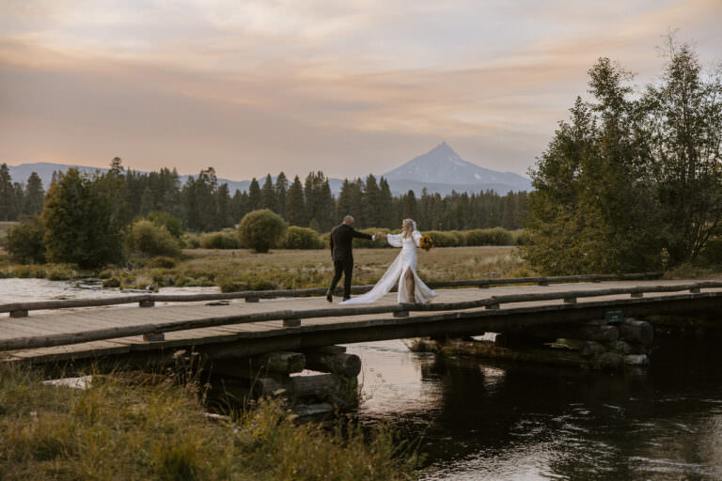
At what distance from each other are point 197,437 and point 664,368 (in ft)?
51.9

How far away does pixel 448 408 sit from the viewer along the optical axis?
14.1 metres

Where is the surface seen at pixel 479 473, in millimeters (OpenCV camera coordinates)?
(1825, 3585, 9938)

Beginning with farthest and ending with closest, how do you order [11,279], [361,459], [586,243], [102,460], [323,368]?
1. [11,279]
2. [586,243]
3. [323,368]
4. [361,459]
5. [102,460]

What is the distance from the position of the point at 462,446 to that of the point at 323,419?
2487 mm

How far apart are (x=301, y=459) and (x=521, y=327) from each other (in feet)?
37.0

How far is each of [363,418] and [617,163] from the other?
22.8 m

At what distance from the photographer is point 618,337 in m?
19.0

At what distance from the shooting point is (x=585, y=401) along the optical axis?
14773mm

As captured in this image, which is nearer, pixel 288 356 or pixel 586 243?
pixel 288 356

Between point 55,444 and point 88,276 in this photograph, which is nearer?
point 55,444

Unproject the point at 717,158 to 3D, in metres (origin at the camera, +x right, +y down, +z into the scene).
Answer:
(17.51, -4.04, 31.78)

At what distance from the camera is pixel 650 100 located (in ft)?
104

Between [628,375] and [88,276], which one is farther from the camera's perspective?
[88,276]

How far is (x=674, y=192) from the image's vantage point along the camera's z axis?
31922 mm

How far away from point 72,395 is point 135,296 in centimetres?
515

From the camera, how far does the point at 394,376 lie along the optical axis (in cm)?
1705

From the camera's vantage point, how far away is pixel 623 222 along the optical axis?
30406 millimetres

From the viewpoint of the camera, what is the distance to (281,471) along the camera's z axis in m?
7.17

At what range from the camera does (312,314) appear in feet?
38.6

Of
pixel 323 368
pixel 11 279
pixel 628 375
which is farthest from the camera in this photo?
pixel 11 279

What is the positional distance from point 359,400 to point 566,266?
20.8m

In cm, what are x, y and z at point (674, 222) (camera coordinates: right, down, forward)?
(1560, -91, 3222)
